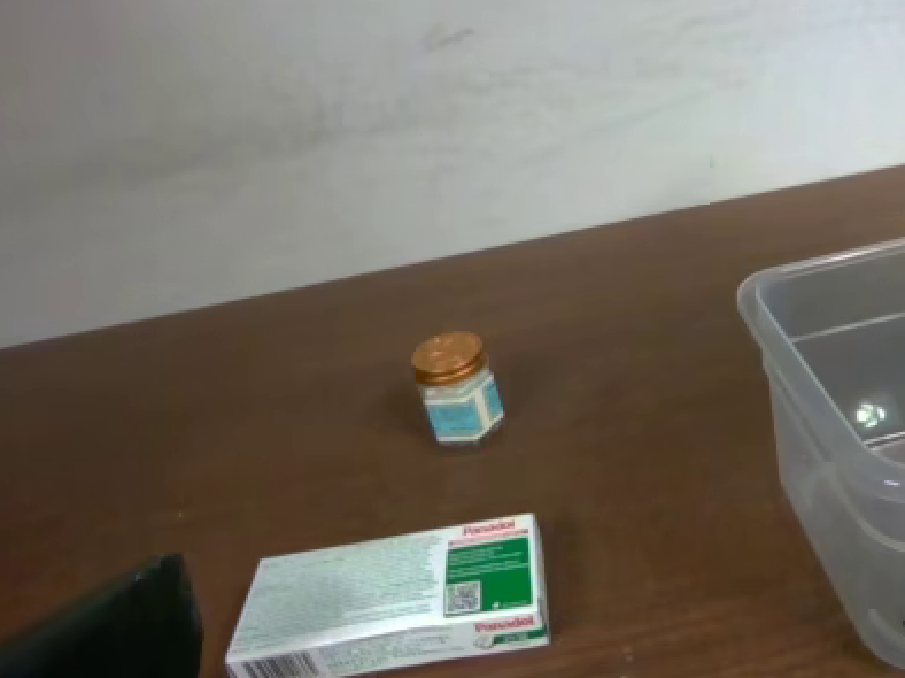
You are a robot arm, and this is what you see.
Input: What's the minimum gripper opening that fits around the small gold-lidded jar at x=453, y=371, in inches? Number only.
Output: 1.5
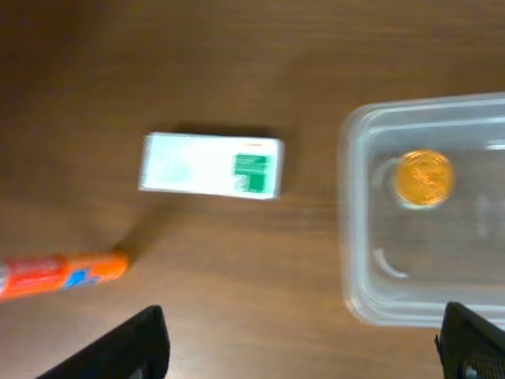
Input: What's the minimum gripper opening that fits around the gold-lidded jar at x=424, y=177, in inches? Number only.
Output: 1.7
